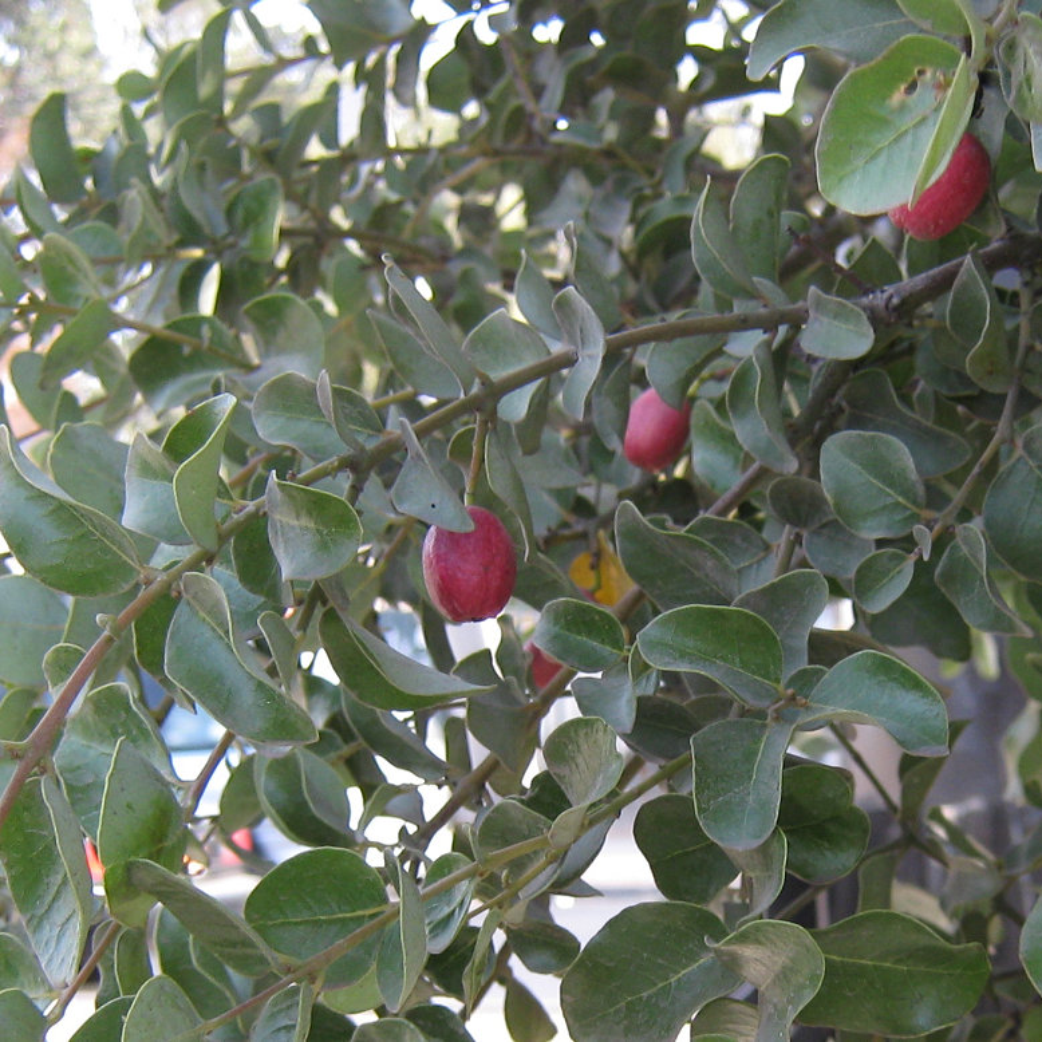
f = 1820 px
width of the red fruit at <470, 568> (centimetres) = 2.0
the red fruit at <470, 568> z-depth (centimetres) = 38.0
